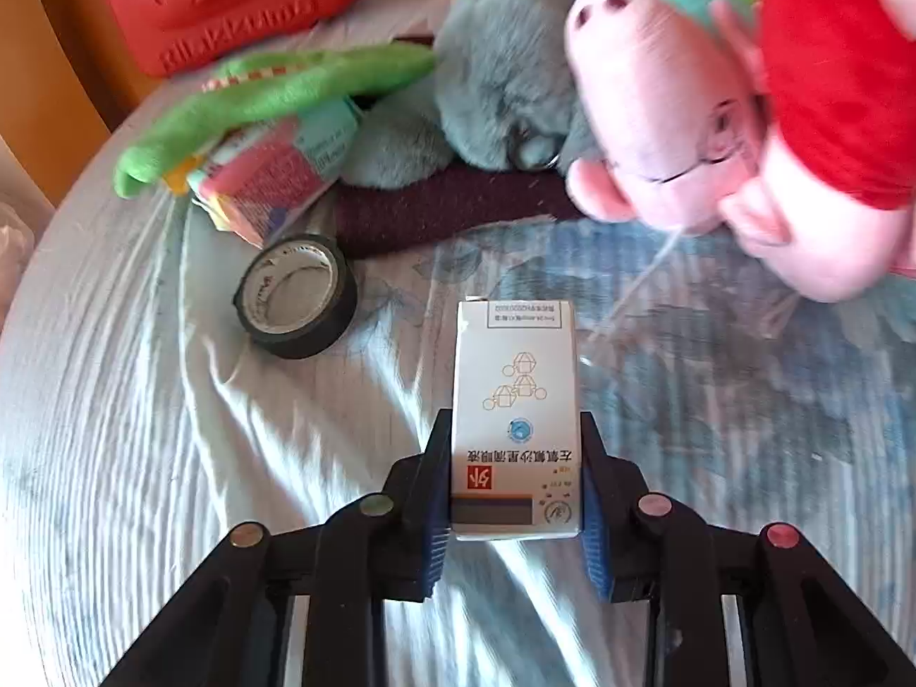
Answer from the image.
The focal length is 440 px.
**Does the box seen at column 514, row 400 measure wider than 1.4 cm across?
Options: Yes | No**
Yes

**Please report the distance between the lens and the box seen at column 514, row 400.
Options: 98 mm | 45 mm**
98 mm

